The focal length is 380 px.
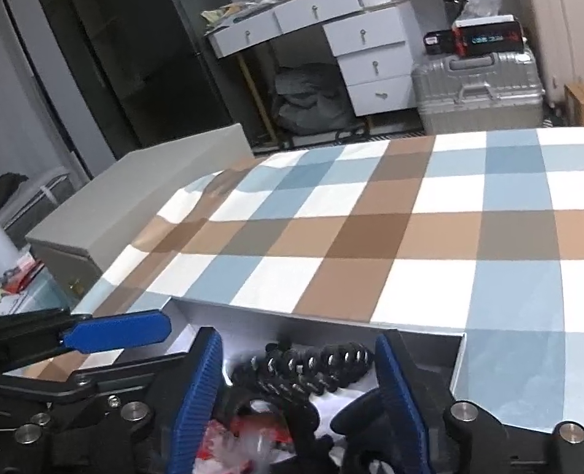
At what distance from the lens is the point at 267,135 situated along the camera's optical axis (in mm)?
2114

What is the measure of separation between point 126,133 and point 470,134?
2622mm

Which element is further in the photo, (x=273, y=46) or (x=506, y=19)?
(x=273, y=46)

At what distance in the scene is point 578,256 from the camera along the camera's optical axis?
0.21 metres

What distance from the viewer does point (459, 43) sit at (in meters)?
1.08

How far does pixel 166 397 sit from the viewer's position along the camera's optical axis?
0.08m

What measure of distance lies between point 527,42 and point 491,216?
1.45m

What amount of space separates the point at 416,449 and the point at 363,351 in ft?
0.34

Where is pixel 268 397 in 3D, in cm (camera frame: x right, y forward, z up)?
(-1.2, 18.2, -8.3)

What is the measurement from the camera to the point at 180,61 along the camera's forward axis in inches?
72.57

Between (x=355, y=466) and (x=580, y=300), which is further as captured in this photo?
(x=580, y=300)

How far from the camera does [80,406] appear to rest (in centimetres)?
10.6

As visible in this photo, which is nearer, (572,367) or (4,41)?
(572,367)

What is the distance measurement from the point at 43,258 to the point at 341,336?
0.75 meters

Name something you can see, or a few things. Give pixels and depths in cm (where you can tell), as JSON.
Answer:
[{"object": "black beaded bracelet", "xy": [320, 362]}, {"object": "grey open box", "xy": [437, 343], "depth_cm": 14.5}]

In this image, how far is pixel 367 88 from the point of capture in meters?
1.58

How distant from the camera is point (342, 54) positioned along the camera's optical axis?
59.57 inches

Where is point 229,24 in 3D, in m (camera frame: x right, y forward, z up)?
(-0.311, 1.632, 1.040)
